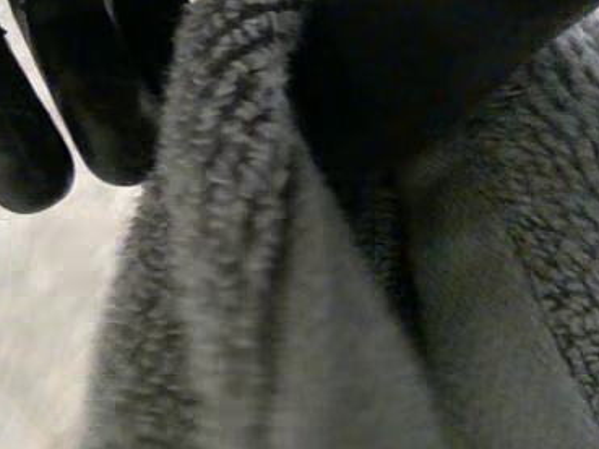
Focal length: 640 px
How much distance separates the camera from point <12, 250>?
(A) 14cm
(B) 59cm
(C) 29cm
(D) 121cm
B
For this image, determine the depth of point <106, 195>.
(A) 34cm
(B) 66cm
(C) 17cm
B
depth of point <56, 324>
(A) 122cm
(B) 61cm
B
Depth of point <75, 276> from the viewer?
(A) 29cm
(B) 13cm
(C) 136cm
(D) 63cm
D
